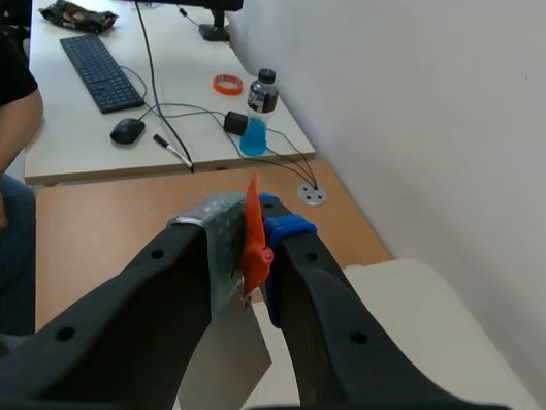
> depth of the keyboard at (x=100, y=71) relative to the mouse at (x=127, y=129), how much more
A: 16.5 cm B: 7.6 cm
A
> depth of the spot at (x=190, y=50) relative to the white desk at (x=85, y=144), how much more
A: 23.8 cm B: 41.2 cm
B
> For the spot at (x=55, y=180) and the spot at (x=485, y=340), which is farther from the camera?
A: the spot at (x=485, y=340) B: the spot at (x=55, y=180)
B
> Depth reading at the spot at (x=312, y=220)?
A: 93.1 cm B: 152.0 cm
A
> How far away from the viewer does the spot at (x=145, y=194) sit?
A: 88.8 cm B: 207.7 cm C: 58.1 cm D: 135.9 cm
A
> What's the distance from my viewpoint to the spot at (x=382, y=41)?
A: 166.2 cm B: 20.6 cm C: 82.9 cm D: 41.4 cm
C
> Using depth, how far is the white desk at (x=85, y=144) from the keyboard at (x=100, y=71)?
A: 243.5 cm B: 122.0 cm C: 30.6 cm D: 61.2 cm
C
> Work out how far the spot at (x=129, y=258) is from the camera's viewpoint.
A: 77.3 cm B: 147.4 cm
A
